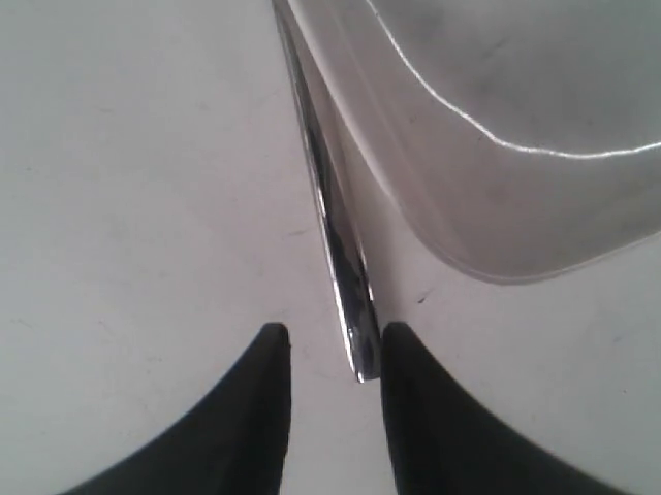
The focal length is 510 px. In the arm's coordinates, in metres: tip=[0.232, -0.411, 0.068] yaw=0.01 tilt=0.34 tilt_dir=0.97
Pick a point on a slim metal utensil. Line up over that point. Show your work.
Slim metal utensil: at (336, 237)
Going straight down, the gripper lands at: (313, 324)
Gap right in the image ~ 0.006 m
Gap up in the image ~ 0.026 m
Image right, in the arm's axes = (cos(yaw), sin(yaw)) = (cos(0.01), sin(0.01)) = (1.000, 0.010)
Image up, in the arm's axes = (-sin(yaw), cos(yaw)) = (-0.010, 1.000)
Move = gap right * image right + gap up * image up = 0.006 * (1.000, 0.010) + 0.026 * (-0.010, 1.000) = (0.006, 0.026) m
Goal = tip + move = (0.232, -0.411) + (0.006, 0.026) = (0.238, -0.385) m
Distance to move = sqrt(0.006**2 + 0.026**2) = 0.027 m
Lined up already (within 0.02 m)? 0.027 >= 0.02, so no
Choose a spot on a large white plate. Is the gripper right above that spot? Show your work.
Large white plate: at (496, 135)
Going straight down, the gripper lands at: (313, 324)
Gap right in the image ~ 0.054 m
Gap up in the image ~ 0.056 m
Image right, in the arm's axes = (cos(yaw), sin(yaw)) = (cos(0.01), sin(0.01)) = (1.000, 0.010)
Image up, in the arm's axes = (-sin(yaw), cos(yaw)) = (-0.010, 1.000)
Move = gap right * image right + gap up * image up = 0.054 * (1.000, 0.010) + 0.056 * (-0.010, 1.000) = (0.053, 0.057) m
Goal = tip + move = (0.232, -0.411) + (0.053, 0.057) = (0.285, -0.354) m
Distance to move = sqrt(0.053**2 + 0.057**2) = 0.078 m
Lined up (within 0.02 m)? 0.078 >= 0.02, so no
